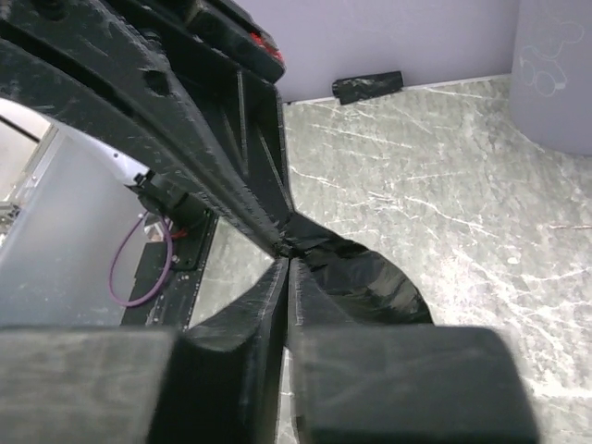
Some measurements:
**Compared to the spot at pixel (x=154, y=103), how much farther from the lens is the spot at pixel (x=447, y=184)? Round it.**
Estimated 40 centimeters.

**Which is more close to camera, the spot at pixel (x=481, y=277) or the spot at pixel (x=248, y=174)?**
The nearer one is the spot at pixel (x=248, y=174).

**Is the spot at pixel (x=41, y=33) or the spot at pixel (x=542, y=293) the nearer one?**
The spot at pixel (x=41, y=33), by the look of it.

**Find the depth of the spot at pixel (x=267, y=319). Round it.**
Looks like 8 centimeters.

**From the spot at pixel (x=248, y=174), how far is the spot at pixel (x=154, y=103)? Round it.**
I get 4 centimeters.

